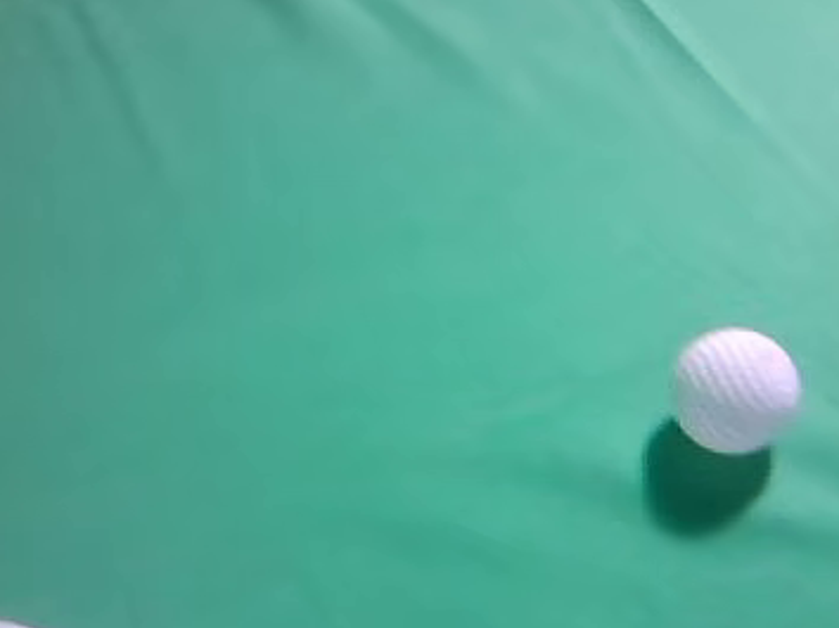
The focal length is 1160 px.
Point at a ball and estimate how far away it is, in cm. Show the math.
Pixel: (738, 377)
Endpoints: (674, 391), (799, 391)
Apparent size = 799 - 674 = 125 px
Actual size: about 3.8 cm
Depth = focal length * actual size / apparent size = 1160 * 3.8 / 125 = 35.3 cm
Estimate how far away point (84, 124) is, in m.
0.504
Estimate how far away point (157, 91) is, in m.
0.513
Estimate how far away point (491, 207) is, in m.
0.457
